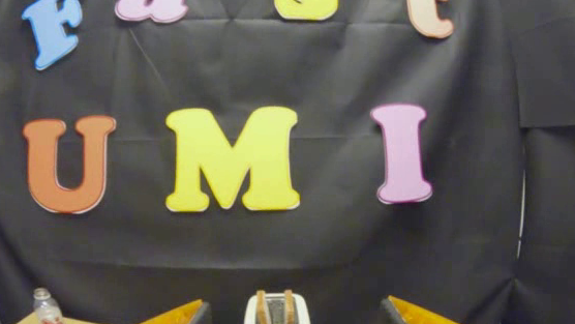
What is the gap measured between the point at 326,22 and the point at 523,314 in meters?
1.263

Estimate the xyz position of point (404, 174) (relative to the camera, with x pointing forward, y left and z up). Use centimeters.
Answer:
(90.8, -33.6, -3.8)

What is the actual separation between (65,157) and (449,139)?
3.766 ft

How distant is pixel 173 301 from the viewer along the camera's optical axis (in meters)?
0.823

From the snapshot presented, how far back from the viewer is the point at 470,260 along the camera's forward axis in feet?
2.934

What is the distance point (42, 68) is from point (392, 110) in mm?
1080

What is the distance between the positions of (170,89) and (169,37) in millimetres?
187

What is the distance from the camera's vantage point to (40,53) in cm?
77.4

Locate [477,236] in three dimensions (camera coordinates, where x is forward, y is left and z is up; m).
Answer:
(0.903, -0.600, -0.260)

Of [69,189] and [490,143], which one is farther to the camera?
[490,143]

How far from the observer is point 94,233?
813 mm

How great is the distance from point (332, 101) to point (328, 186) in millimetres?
273

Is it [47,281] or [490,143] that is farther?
[490,143]

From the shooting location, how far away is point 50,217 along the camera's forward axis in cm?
78.5

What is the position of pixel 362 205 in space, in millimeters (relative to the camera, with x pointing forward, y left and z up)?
(895, -208, -135)

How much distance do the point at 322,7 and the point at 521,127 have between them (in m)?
0.803

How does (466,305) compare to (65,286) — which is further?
(466,305)

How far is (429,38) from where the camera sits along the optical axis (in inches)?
37.85

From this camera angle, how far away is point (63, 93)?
2.664ft

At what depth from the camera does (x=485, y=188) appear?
36.03 inches

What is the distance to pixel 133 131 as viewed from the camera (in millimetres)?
852
